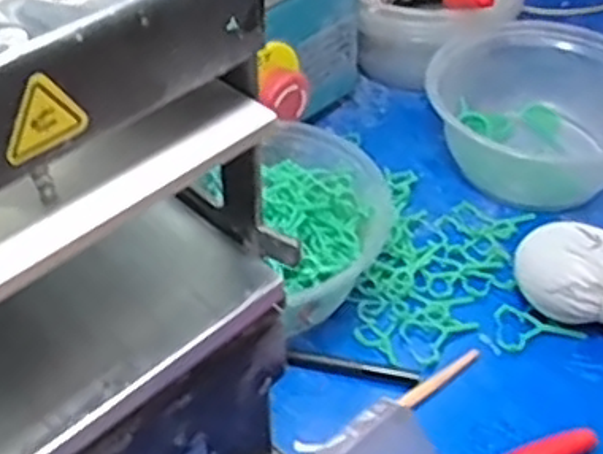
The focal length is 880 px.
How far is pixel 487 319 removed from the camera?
1.539 ft

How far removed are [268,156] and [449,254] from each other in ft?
0.377

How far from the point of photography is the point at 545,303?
0.453m

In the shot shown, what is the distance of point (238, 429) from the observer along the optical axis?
1.203 ft

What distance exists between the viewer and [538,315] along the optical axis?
0.464 meters

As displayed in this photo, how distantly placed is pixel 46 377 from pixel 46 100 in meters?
0.105

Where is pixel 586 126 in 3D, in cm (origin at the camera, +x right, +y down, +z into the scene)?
(18.2, -6.5, 57.5)

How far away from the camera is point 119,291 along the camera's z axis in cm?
29.4

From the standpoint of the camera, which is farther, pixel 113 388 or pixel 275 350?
pixel 275 350

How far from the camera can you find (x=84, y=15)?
19.9cm

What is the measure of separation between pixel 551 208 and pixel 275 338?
0.811 ft

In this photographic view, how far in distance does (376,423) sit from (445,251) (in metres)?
0.284

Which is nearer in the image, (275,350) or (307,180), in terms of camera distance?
(275,350)

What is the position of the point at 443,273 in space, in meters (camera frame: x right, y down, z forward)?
(0.077, 0.025, 0.490)

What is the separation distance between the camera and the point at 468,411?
0.434 metres

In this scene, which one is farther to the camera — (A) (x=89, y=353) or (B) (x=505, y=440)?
(B) (x=505, y=440)

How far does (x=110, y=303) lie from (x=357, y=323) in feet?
0.662

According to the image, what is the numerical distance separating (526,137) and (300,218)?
21.2cm

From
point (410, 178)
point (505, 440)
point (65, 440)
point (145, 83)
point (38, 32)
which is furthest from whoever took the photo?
point (410, 178)

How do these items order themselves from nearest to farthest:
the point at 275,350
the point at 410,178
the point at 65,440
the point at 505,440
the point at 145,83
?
the point at 145,83
the point at 65,440
the point at 275,350
the point at 505,440
the point at 410,178

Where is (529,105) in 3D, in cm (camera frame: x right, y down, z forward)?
(14.9, -8.0, 58.5)

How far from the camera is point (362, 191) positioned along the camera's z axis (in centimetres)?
47.4

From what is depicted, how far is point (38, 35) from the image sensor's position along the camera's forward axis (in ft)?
0.632
